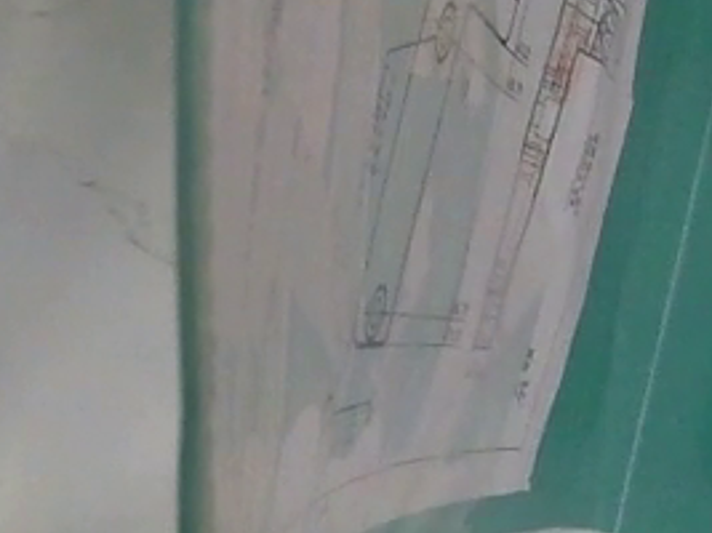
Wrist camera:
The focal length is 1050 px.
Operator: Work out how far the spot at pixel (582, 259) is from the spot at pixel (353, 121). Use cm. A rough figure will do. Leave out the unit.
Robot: 7
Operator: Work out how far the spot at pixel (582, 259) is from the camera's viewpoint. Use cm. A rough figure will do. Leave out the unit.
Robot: 26
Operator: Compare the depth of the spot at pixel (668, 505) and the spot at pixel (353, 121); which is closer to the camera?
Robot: spot at pixel (353, 121)
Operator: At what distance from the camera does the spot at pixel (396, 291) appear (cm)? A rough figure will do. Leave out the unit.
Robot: 23
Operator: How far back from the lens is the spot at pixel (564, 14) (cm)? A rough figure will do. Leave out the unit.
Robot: 25
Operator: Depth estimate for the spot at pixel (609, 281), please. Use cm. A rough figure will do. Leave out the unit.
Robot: 26
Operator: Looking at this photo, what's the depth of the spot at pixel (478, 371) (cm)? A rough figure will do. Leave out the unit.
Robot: 25
